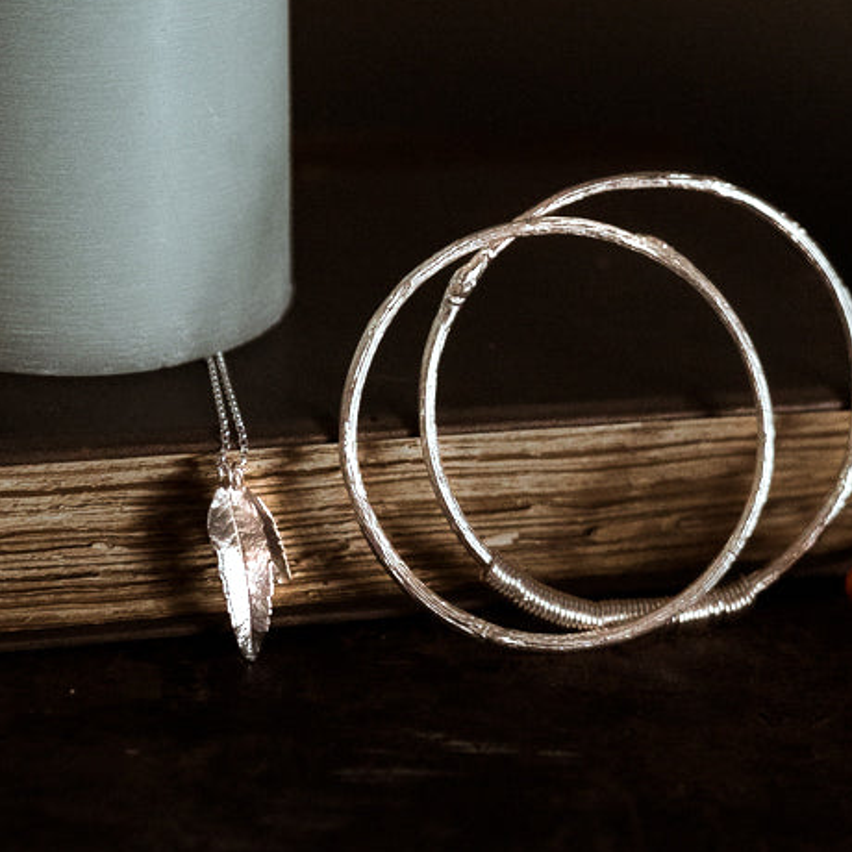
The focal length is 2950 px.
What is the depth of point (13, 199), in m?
0.464
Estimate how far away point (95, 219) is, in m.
0.464
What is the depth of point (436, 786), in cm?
42.3
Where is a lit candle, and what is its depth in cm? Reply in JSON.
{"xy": [84, 30], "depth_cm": 45.5}
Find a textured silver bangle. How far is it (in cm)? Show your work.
Location: (623, 608)
Edges: (489, 582), (812, 241)
Span in pixels = sqrt((812 - 489)**2 + (582 - 241)**2) = 470 px
Real span ~ 7.3 cm
Distance from the camera = focal length * real span / span in pixels = 2950 * 7.3 / 470 = 45.8 cm
